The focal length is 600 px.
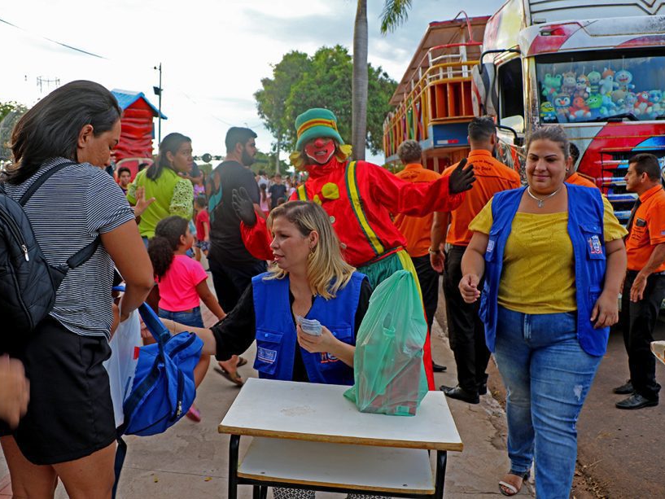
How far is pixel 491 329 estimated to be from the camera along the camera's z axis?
296 centimetres

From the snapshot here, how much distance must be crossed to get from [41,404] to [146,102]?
11156 millimetres

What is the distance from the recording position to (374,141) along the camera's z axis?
136 ft

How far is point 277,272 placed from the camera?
270 centimetres

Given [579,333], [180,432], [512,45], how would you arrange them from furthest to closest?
[512,45] > [180,432] > [579,333]

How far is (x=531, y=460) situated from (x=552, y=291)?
40.8 inches

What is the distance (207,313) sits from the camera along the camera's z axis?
757cm

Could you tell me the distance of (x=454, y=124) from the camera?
10.9 meters

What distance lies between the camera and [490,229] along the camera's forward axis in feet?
9.83

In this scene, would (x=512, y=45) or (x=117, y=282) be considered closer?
(x=117, y=282)

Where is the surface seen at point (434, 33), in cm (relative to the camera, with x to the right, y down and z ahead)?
(235, -497, 1379)

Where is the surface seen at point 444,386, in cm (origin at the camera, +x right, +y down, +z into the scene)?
(94, 115, 502)

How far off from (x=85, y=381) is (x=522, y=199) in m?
2.15

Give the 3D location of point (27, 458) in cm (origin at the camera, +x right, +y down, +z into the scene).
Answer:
(-96, 66, 187)

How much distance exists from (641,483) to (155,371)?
9.16 ft

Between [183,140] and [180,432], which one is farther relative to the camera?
[183,140]

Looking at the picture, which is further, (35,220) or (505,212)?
(505,212)

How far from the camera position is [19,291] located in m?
1.66

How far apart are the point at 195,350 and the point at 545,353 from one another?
5.29 ft

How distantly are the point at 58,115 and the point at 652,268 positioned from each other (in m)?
3.94

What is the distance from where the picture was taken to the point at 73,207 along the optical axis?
1841mm

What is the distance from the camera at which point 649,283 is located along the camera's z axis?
14.4 ft

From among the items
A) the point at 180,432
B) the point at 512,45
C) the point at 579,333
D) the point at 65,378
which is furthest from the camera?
the point at 512,45
